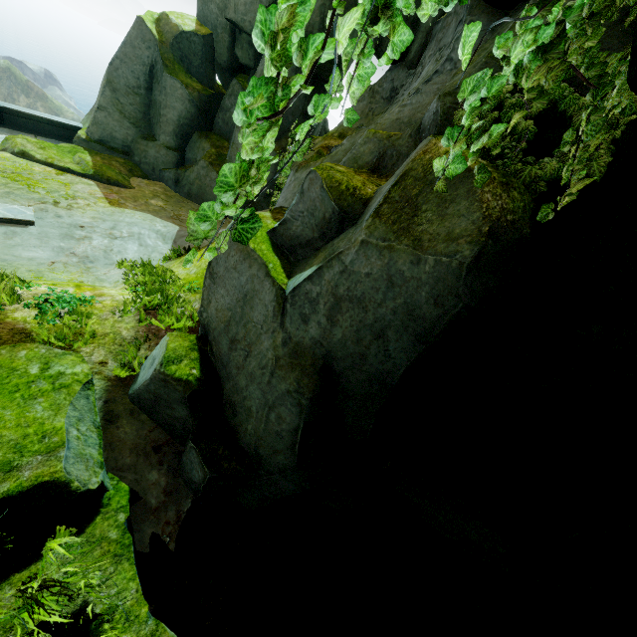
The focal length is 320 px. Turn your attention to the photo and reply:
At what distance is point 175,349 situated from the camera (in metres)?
4.19

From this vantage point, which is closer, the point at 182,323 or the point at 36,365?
the point at 36,365

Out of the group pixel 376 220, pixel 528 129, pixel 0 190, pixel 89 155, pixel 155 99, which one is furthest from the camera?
pixel 155 99

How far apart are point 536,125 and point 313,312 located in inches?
135

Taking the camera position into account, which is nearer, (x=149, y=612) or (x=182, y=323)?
(x=149, y=612)

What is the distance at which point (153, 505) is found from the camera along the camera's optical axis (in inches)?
159

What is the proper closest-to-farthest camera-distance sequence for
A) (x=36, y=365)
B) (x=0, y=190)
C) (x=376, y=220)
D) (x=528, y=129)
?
(x=376, y=220) → (x=528, y=129) → (x=36, y=365) → (x=0, y=190)

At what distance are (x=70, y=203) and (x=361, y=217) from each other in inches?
407

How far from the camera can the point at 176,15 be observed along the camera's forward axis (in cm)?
1358

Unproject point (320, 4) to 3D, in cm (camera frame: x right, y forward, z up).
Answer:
(8, 1068, 1053)

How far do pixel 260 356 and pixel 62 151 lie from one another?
1400 cm

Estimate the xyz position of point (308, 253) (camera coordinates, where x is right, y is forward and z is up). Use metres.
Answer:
(-0.14, 4.19, 0.86)

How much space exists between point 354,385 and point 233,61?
16701mm

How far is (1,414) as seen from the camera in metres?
3.34

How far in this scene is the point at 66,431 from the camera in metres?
3.57

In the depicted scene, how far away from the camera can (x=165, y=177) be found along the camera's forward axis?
13.9m

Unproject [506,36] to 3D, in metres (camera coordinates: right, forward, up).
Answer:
(1.22, 2.07, 1.83)

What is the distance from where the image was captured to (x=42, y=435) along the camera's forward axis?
11.2 feet

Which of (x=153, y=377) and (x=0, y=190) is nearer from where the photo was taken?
(x=153, y=377)

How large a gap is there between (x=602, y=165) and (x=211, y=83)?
1665cm

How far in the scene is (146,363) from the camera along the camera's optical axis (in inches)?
179

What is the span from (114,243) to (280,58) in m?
9.41

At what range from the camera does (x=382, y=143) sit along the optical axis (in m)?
4.85
